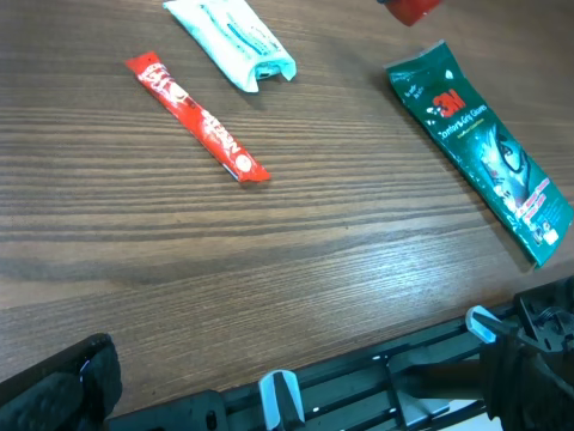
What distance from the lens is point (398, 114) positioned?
451 millimetres

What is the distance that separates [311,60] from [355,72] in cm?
5.7

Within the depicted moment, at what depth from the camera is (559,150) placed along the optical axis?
548 millimetres

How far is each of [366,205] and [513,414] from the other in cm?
30.5

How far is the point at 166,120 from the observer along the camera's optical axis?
1.118ft

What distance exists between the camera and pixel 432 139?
456 mm

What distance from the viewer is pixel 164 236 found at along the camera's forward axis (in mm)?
301

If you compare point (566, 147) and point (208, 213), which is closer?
point (208, 213)

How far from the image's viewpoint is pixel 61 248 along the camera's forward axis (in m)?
0.274

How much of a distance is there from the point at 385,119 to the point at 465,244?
0.166 meters

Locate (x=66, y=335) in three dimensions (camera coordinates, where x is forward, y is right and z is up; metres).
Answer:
(0.255, -0.142, -0.077)

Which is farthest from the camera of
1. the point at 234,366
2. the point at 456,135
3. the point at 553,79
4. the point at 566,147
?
the point at 553,79

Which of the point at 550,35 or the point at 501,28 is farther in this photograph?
the point at 550,35

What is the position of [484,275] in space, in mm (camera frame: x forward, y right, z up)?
(400, 210, -64)

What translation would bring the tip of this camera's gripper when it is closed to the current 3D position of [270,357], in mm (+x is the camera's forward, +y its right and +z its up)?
(198, -16, -73)

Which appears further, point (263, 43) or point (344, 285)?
point (263, 43)

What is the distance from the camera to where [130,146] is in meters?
0.320

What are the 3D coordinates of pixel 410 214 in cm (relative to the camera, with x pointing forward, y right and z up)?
(39.7, 12.9, 0.1)

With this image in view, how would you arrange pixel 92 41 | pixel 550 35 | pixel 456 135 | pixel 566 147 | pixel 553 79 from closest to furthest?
pixel 92 41
pixel 456 135
pixel 566 147
pixel 553 79
pixel 550 35

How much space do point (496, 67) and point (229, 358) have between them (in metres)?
0.569

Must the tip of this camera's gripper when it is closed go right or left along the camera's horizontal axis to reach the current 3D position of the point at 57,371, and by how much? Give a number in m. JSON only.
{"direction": "left", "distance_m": 0.047}

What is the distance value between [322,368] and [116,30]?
13.52 inches

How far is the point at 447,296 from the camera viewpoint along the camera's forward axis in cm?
37.3

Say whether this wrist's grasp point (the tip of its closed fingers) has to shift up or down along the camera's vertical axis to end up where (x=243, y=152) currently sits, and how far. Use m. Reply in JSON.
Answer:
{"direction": "up", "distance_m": 0.088}

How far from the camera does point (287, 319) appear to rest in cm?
30.9

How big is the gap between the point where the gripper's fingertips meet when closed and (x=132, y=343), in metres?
0.209

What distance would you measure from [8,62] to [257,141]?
204 mm
